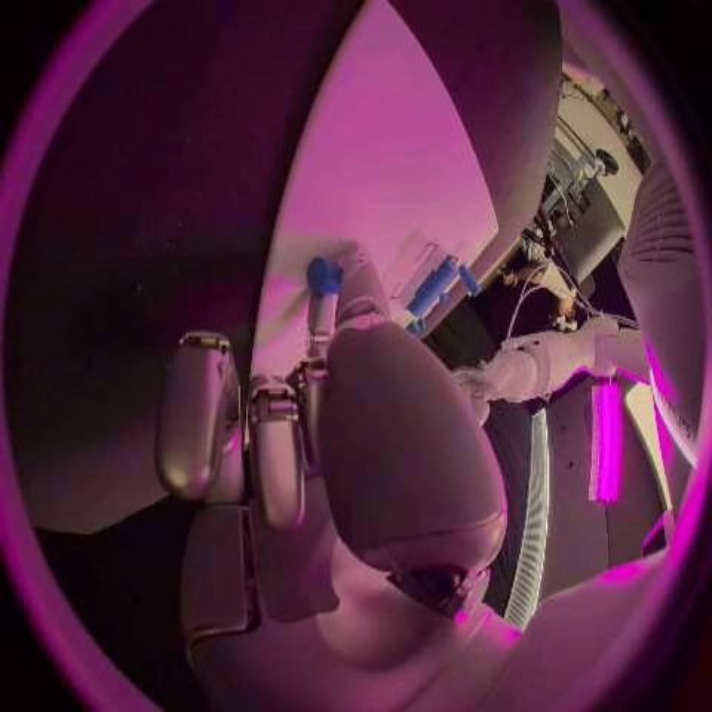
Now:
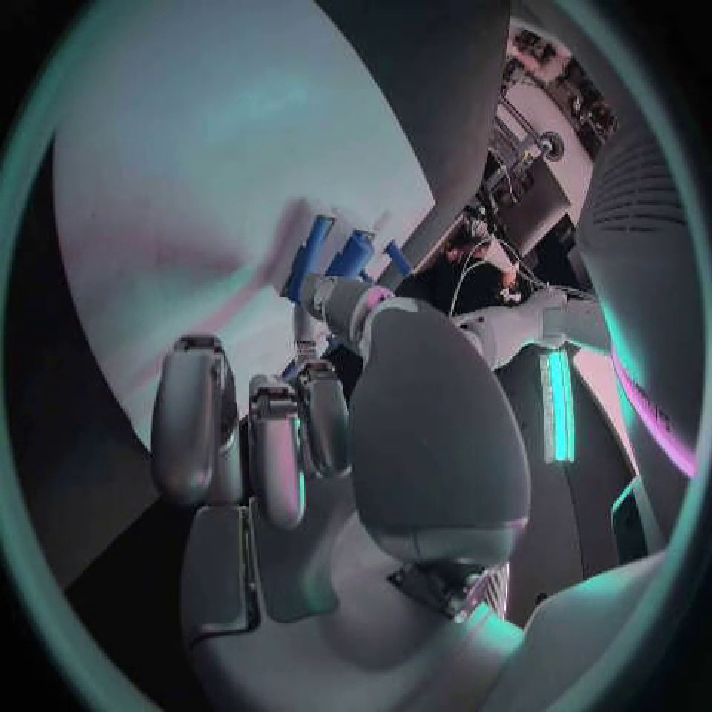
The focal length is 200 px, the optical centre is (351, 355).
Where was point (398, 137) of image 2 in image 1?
[479, 181]
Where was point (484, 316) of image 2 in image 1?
[539, 340]
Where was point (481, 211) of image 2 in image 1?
[538, 233]
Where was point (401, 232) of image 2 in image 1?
[470, 255]
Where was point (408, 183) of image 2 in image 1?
[481, 215]
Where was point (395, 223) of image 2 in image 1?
[468, 247]
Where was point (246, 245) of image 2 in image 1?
[377, 256]
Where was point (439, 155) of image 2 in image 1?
[506, 189]
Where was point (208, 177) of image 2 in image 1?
[373, 204]
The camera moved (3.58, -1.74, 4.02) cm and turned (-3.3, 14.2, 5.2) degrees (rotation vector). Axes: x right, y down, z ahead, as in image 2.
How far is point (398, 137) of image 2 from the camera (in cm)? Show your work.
Match in image 1: (479, 181)
Lens distortion: too large to triangulate
Depth by eye ≈ 10.9 cm
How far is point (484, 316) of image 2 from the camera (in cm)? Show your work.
Match in image 1: (539, 340)
Lens distortion: too large to triangulate
Depth by eye ≈ 36.0 cm
